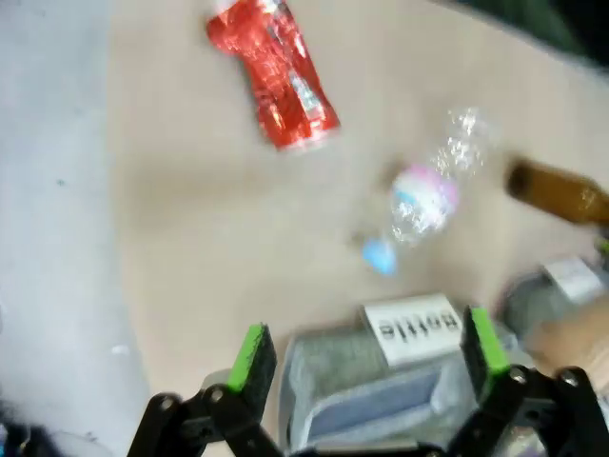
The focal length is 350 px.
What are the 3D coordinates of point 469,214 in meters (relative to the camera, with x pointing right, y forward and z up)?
(0.184, 0.357, 0.021)

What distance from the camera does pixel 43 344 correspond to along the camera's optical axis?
3.298 feet

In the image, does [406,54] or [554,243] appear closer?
[406,54]

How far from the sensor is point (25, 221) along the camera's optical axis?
841mm

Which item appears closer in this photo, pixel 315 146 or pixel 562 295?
pixel 315 146

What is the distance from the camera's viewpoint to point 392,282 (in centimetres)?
35.8

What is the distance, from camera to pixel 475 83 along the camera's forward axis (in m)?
0.301

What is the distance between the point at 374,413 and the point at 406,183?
0.330 m

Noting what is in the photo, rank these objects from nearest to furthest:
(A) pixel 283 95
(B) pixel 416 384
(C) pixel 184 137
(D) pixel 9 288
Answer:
(A) pixel 283 95, (C) pixel 184 137, (B) pixel 416 384, (D) pixel 9 288

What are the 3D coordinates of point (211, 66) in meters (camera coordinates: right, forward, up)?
(-0.071, 0.234, 0.126)

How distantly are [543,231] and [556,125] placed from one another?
0.154m

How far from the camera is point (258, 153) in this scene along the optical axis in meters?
0.269

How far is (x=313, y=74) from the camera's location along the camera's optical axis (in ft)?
0.712

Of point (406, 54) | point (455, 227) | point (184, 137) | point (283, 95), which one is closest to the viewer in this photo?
point (283, 95)

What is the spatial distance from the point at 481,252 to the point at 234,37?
358 mm

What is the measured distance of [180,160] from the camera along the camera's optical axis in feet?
0.829

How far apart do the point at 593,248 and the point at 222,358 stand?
66.3cm

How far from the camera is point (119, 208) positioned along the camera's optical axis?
251 mm

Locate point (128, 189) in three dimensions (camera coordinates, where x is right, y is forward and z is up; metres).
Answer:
(-0.140, 0.248, 0.035)

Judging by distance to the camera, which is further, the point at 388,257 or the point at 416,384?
the point at 416,384

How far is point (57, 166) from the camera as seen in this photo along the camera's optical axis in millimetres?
823

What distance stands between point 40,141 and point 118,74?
86.1 cm

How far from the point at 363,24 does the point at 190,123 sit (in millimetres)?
165
